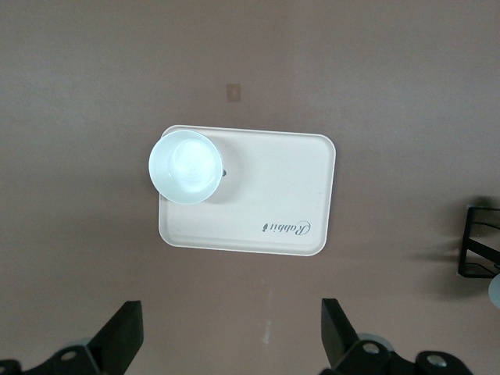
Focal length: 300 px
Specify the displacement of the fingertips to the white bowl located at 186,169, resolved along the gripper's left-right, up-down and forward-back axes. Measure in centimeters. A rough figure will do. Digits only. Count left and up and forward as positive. (+10, +7, +37)
